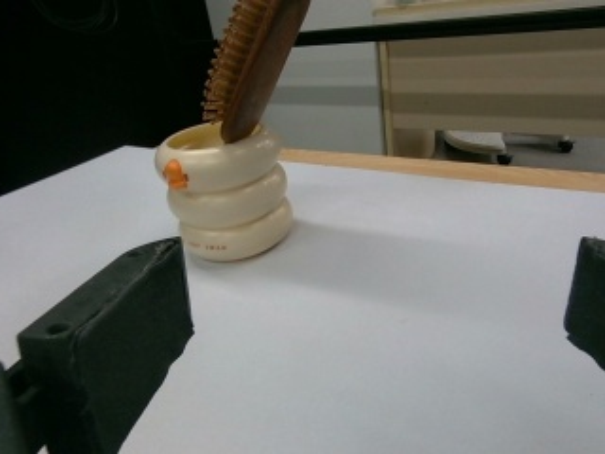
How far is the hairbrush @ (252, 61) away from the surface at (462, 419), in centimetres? 24.5
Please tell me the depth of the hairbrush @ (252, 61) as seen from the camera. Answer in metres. 0.272
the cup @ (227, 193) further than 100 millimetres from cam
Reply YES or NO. YES
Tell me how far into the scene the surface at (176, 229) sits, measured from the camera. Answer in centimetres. 42.7
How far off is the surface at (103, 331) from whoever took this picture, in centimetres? 6.7
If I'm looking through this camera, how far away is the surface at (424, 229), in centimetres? 35.3
